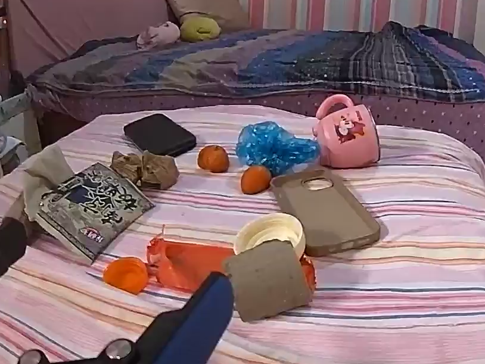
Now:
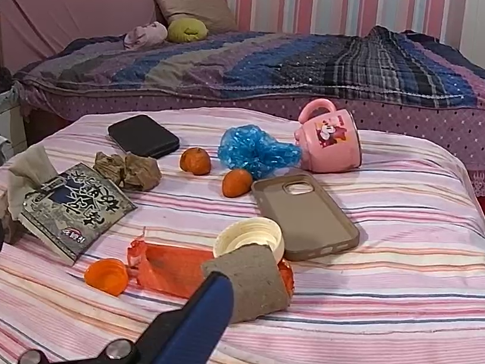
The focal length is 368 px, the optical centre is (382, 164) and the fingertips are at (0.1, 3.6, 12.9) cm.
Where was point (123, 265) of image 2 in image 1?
[142, 263]
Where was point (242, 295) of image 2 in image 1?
[265, 290]
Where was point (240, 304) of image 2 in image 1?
[261, 300]
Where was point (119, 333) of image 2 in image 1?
[137, 331]
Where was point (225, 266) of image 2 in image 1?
[246, 262]
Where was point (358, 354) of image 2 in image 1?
[381, 348]
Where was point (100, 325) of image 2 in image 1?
[120, 324]
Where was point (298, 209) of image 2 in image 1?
[317, 204]
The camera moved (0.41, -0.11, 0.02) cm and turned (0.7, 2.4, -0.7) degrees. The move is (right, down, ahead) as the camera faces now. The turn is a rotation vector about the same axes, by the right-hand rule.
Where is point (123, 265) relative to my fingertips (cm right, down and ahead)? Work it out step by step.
Match in image 1: (142, 263)
Lens distortion: too large to triangulate
Estimated depth ~ 24.4 cm
Right of the camera ~ -21.8 cm
Down from the camera ~ 8.5 cm
From the fingertips = (right, down, depth) - fingertips = (-21.8, 8.5, 24.4) - (0.1, 3.6, 12.9) = (-21.9, 4.9, 11.5) cm
Would the fingertips close on that exact spot? no
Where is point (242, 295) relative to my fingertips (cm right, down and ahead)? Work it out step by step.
Match in image 1: (265, 290)
Lens distortion: too large to triangulate
Estimated depth ~ 22.7 cm
Right of the camera ~ -9.6 cm
Down from the camera ~ 8.9 cm
From the fingertips = (right, down, depth) - fingertips = (-9.6, 8.9, 22.7) - (0.1, 3.6, 12.9) = (-9.7, 5.3, 9.8) cm
Would the fingertips close on that exact spot? no
